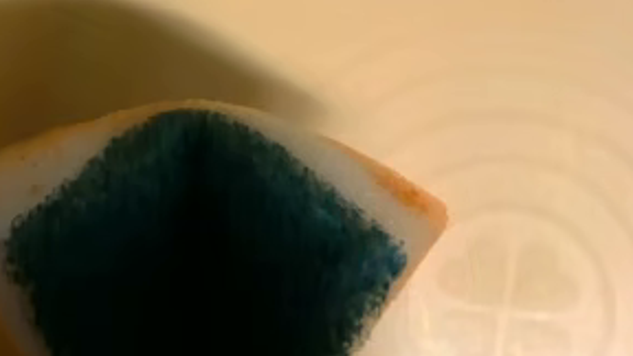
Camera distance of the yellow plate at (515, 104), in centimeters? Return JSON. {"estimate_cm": 11.3}
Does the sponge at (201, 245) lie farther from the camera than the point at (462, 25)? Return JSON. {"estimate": false}
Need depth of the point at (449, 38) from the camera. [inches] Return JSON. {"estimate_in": 4.3}
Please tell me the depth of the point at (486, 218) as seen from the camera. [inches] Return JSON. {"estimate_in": 4.5}
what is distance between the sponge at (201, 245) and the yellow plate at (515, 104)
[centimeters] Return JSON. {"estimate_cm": 6.3}
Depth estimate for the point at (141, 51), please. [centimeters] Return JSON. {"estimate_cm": 10.1}
